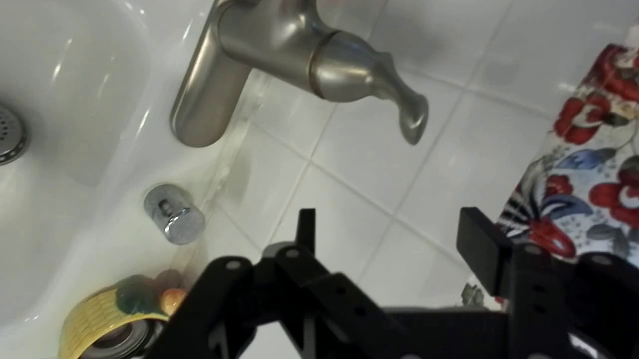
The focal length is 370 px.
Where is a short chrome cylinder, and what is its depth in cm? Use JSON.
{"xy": [175, 214], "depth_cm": 35.8}
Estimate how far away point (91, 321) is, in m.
0.387
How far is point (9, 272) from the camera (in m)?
0.426
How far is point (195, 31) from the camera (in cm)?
35.0
